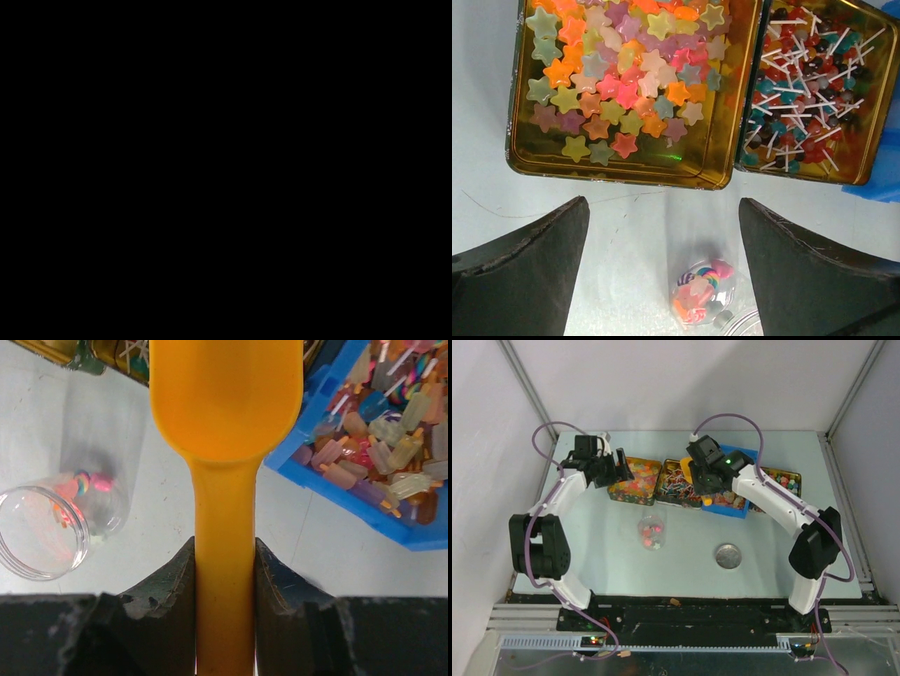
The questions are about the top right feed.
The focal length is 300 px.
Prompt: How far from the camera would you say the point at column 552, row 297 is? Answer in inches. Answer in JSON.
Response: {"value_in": 4.0}

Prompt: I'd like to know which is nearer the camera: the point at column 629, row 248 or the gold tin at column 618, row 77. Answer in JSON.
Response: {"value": "gold tin at column 618, row 77"}

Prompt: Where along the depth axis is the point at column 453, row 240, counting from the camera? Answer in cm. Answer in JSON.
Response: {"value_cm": 22.6}

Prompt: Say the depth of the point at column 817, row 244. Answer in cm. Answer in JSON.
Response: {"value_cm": 8.8}

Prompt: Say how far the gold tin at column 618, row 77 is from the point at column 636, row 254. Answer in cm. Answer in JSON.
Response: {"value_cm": 16.6}

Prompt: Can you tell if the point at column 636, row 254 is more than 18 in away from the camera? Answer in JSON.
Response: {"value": false}

